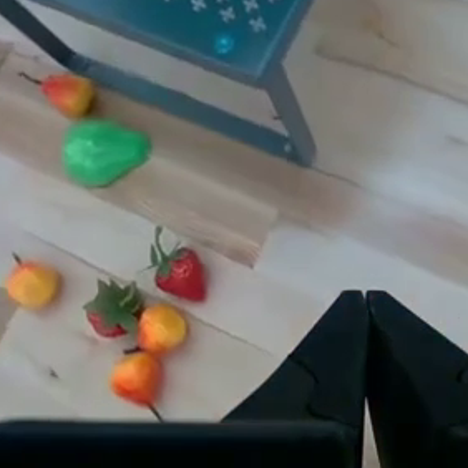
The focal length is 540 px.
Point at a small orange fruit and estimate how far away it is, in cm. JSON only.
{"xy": [32, 284], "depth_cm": 35.5}
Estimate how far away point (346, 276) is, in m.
0.35
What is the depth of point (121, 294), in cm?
34.8
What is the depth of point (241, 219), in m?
0.37
